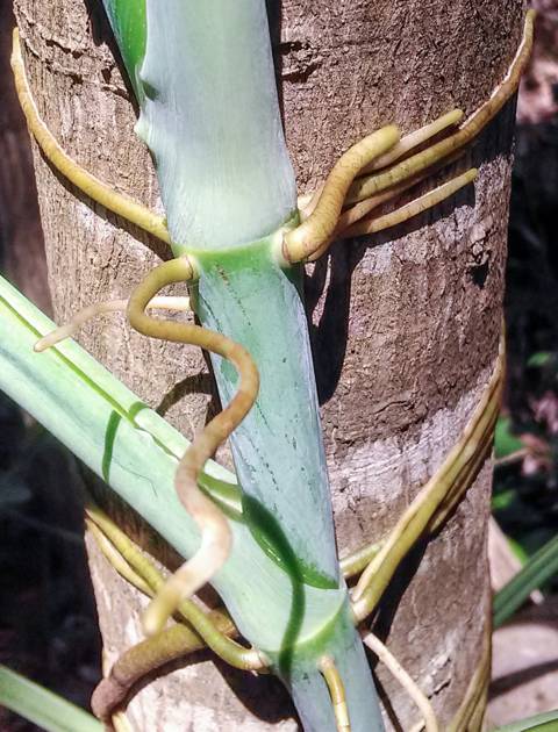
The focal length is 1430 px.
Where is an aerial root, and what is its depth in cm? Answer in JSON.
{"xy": [201, 442], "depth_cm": 36.7}
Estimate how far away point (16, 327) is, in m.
0.449
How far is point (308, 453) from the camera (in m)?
0.457
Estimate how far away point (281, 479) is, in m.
0.454
